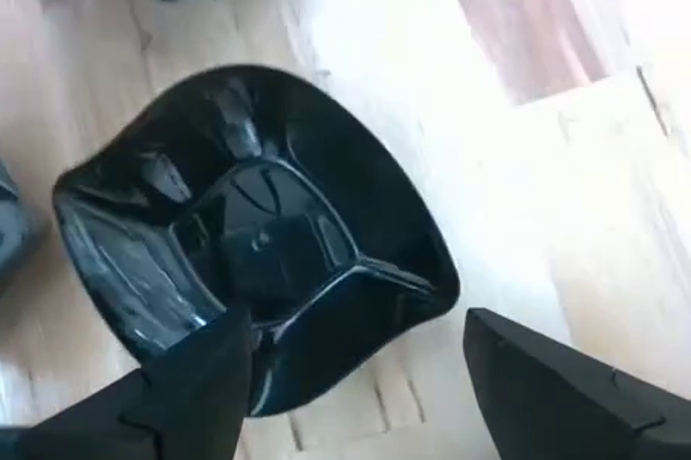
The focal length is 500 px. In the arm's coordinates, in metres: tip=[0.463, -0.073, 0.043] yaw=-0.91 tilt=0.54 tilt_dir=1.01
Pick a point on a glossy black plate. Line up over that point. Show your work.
Glossy black plate: at (259, 240)
Where the gripper would land: (363, 325)
Offset right in the image ≈ -0.025 m
Offset up in the image ≈ 0.021 m
Image right, in the arm's axes = (cos(yaw), sin(yaw)) = (cos(-0.91), sin(-0.91)) = (0.614, -0.790)
Image up, in the arm's axes = (-sin(yaw), cos(yaw)) = (0.790, 0.614)
Move = offset right × image right + offset up × image up = -0.025 × (0.614, -0.790) + 0.021 × (0.790, 0.614) = (0.001, 0.033) m
New position = tip + move = (0.463, -0.073) + (0.001, 0.033) = (0.464, -0.040) m
Distance to move = √(0.001² + 0.033²) = 0.033 m
Lined up before moving (within 0.02 m)? 0.033 ≥ 0.02, so no
